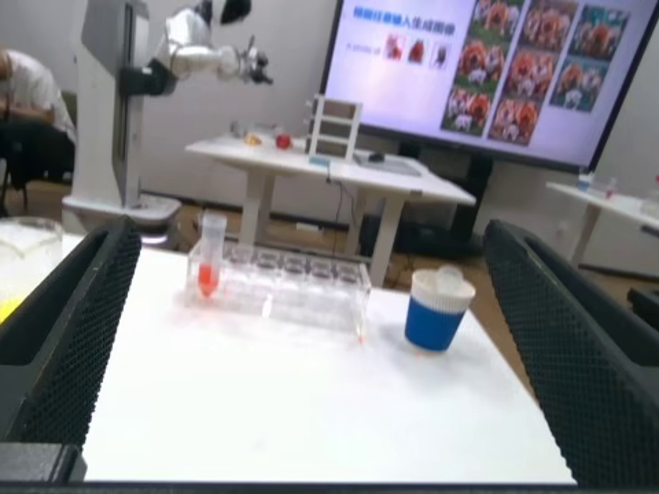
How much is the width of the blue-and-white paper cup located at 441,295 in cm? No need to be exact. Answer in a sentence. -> The blue-and-white paper cup located at 441,295 measures 7 centimeters across.
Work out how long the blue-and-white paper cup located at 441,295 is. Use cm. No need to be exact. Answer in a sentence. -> The length of the blue-and-white paper cup located at 441,295 is about 12 centimeters.
